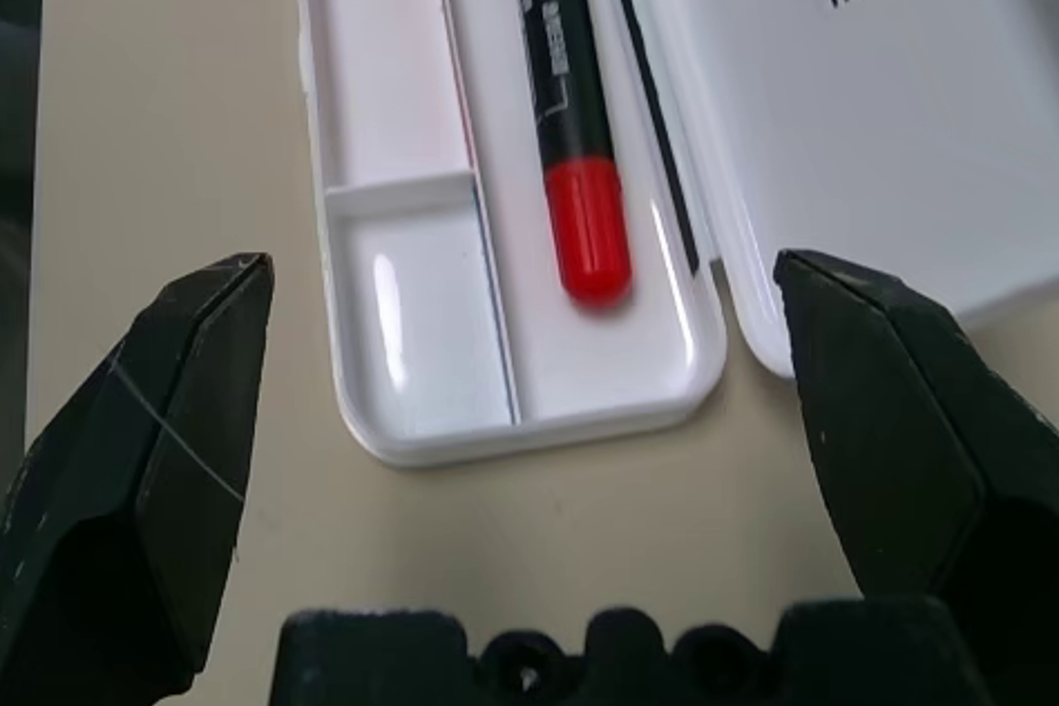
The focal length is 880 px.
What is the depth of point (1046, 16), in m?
0.14
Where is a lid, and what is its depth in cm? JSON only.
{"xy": [890, 34], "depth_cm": 16.5}
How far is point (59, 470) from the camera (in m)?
0.08
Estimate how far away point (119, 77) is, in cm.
23.4
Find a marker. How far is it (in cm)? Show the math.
Position in the image: (568, 99)
Edges: (532, 89), (600, 78)
Size in pixels = sqrt((600 - 532)^2 + (89 - 78)^2) = 69 px
Real size ≈ 1.7 cm
Distance from the camera = focal length * real size / size in pixels = 880 * 1.7 / 69 = 21.7 cm
